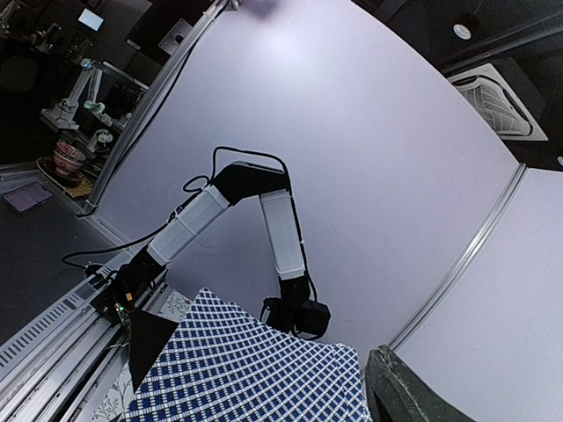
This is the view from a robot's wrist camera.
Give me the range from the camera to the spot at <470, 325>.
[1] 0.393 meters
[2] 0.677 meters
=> [2]
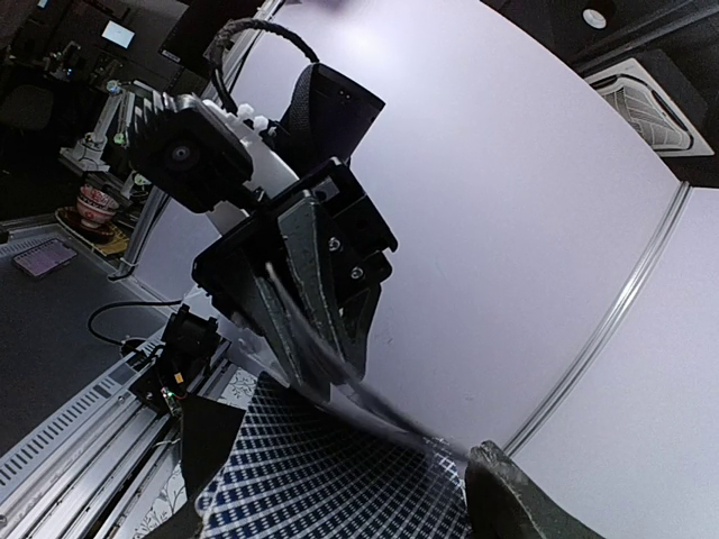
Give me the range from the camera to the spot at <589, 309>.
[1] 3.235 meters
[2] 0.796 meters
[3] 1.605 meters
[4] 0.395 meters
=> [2]
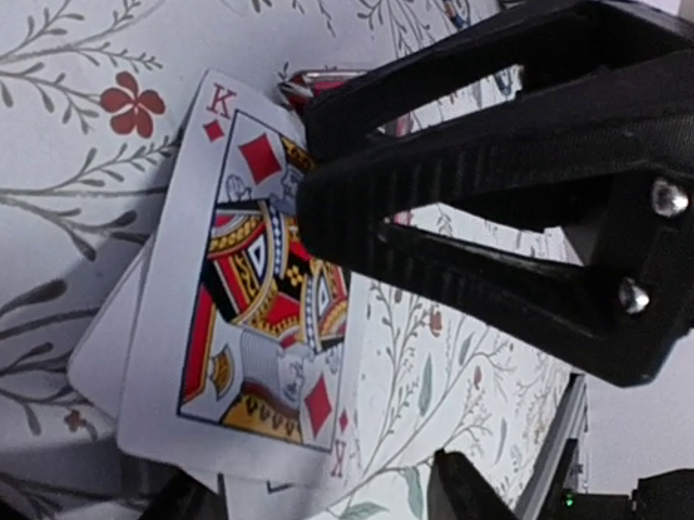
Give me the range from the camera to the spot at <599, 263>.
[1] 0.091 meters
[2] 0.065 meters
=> [1]
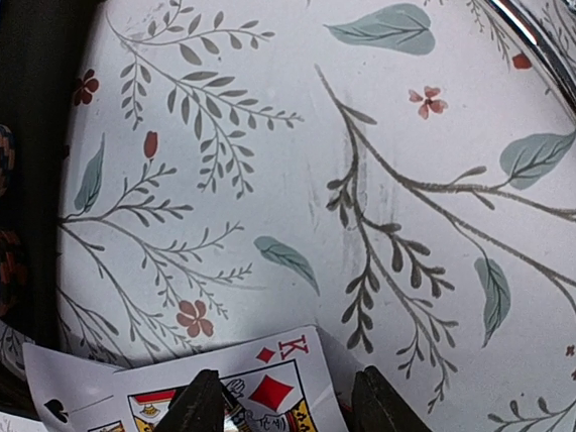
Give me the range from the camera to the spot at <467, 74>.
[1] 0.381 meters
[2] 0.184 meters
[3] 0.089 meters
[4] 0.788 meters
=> [3]
